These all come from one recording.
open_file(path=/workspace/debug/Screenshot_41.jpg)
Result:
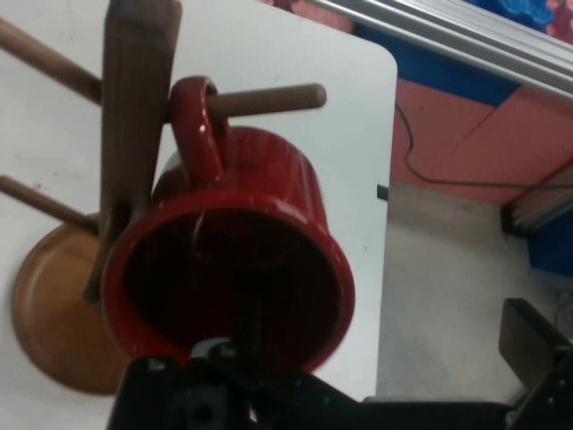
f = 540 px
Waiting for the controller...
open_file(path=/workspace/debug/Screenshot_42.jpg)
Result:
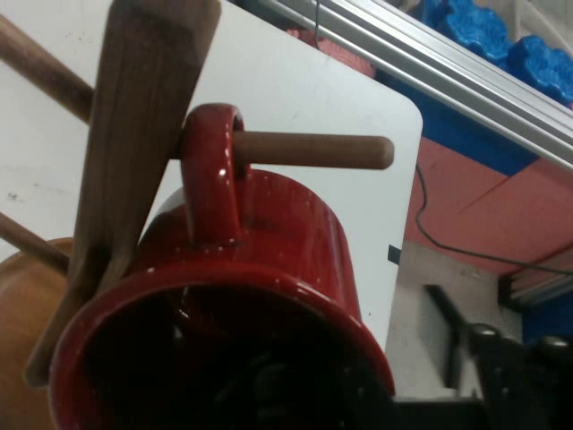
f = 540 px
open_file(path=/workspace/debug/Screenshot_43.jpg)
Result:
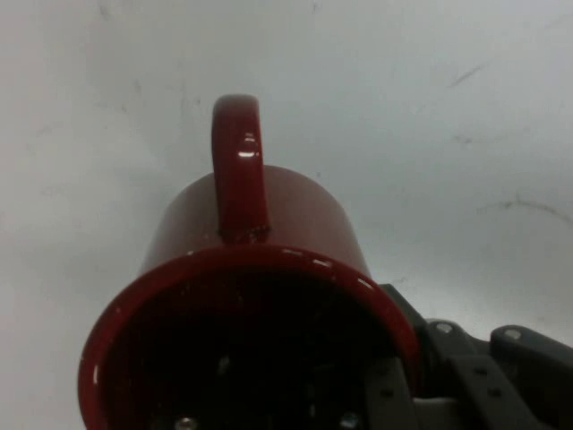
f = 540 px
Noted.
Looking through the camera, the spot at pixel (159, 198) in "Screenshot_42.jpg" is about 450mm away.
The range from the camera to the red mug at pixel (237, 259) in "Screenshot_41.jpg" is 294mm.
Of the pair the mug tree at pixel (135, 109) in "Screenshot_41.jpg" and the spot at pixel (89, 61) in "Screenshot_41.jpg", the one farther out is the spot at pixel (89, 61) in "Screenshot_41.jpg".
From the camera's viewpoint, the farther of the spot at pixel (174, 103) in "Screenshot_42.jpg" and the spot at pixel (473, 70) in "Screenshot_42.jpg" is the spot at pixel (473, 70) in "Screenshot_42.jpg".
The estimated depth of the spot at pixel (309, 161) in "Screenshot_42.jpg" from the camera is 148mm.
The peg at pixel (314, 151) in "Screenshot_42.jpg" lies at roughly 146mm from the camera.
